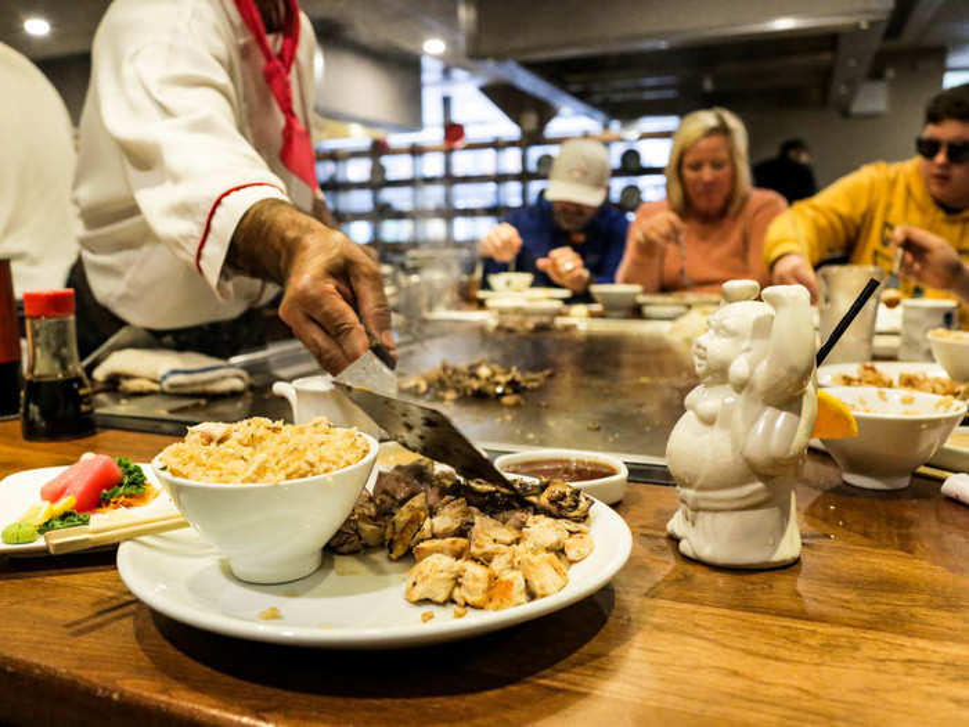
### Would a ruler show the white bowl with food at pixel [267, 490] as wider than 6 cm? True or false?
True

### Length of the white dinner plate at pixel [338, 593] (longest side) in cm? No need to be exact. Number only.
25

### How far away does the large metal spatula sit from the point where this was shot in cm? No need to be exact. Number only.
63

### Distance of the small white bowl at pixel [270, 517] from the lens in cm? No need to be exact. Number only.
54

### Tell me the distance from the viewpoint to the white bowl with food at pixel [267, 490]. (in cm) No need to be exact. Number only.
53

